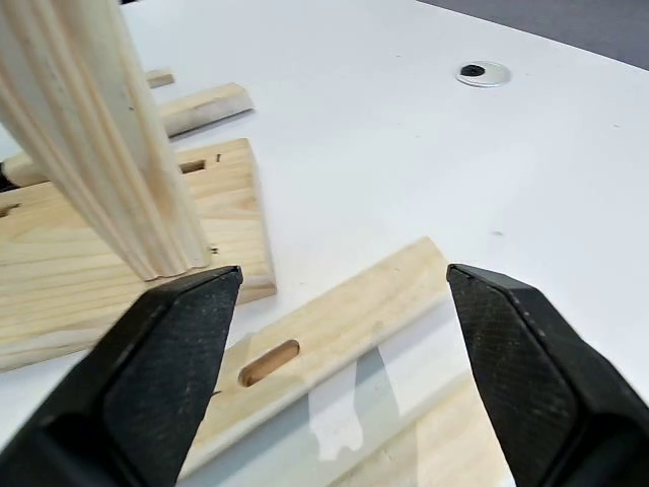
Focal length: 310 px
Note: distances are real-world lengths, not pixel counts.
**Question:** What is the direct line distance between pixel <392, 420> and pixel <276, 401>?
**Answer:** About 54mm.

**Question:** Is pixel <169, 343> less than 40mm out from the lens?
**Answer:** No.

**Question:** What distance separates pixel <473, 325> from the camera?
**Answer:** About 83mm.

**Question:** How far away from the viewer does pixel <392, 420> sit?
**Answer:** About 142mm.

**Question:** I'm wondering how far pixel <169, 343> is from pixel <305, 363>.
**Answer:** About 87mm.

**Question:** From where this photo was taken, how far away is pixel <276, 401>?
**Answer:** About 132mm.

